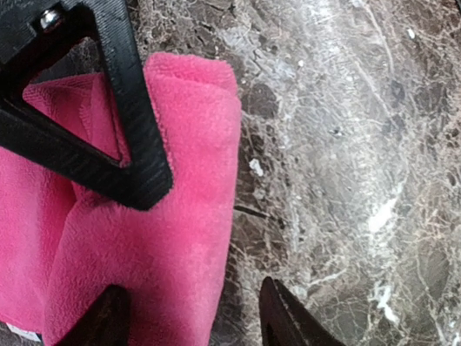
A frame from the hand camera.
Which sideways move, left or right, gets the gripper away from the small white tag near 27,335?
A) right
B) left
A
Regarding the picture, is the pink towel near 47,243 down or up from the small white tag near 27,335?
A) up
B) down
A
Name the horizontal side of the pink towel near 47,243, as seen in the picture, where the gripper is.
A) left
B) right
B
